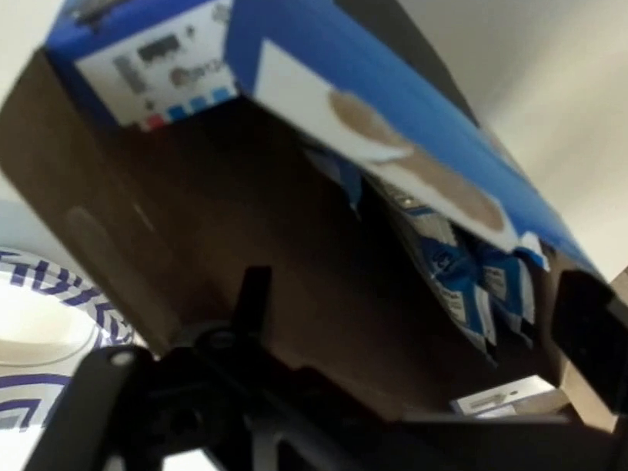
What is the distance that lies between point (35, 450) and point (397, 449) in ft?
0.179

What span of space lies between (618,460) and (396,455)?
0.030m

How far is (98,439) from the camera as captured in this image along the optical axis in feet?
0.286

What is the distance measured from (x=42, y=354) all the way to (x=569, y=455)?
34.2cm

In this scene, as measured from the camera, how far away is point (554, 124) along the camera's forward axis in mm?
310

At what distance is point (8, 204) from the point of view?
284mm

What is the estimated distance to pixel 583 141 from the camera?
322 mm

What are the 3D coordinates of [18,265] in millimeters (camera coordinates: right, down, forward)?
(-138, 14, 263)

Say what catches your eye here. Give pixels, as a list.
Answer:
- box (333,38)

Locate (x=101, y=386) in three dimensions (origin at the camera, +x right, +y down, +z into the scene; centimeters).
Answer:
(-3.8, 2.7, 10.0)

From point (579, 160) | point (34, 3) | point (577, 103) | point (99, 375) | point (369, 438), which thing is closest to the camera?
point (369, 438)

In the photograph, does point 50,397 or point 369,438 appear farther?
point 50,397

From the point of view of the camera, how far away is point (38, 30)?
0.230m

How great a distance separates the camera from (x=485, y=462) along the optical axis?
0.283ft

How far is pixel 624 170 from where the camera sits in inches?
13.49

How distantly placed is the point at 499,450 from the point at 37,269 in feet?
0.791

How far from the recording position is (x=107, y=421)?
3.59 inches
